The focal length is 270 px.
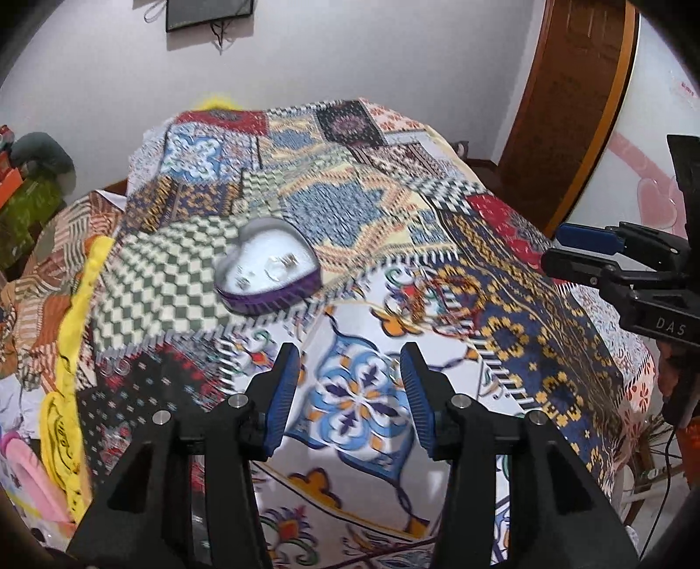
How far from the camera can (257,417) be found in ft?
0.236

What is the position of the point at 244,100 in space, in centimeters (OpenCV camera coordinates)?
(-51.9, -89.1, 102.2)

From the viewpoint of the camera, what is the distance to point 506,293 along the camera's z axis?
0.222m

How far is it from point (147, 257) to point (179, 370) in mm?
152

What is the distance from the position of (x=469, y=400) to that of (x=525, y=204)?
2.090m

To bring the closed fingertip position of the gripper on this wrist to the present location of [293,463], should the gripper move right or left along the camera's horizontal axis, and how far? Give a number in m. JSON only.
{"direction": "left", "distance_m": 0.036}

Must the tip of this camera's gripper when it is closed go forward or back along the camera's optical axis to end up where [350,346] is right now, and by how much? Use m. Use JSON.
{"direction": "forward", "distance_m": 0.058}

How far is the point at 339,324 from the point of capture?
8.25 inches

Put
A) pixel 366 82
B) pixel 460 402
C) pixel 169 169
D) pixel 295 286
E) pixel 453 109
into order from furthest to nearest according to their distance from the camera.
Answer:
1. pixel 453 109
2. pixel 366 82
3. pixel 169 169
4. pixel 295 286
5. pixel 460 402

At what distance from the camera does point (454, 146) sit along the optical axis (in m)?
1.406

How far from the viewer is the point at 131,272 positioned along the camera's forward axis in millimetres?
230

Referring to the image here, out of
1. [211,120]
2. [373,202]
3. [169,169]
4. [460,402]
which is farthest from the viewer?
[211,120]

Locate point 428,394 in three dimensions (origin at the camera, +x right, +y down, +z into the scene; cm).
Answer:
(2.6, 3.8, 8.3)

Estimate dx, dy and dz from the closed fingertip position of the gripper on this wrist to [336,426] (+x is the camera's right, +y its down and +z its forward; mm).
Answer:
(-9, 54, 17)

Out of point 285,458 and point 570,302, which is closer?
point 285,458

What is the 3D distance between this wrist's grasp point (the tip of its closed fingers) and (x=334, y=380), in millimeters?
53

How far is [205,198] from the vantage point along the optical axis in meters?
0.379

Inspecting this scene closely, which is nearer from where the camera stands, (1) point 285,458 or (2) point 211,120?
(1) point 285,458

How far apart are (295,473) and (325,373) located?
74 millimetres

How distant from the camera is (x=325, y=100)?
3.880 ft

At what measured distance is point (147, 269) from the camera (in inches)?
9.20

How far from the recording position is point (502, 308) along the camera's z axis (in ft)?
0.682

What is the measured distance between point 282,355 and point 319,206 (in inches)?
9.72

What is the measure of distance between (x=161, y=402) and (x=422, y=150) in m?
0.684

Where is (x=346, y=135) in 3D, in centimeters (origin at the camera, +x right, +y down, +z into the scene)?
(-1.2, -37.3, 61.5)

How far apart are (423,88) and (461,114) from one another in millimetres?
395

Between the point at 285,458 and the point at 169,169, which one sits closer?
the point at 285,458
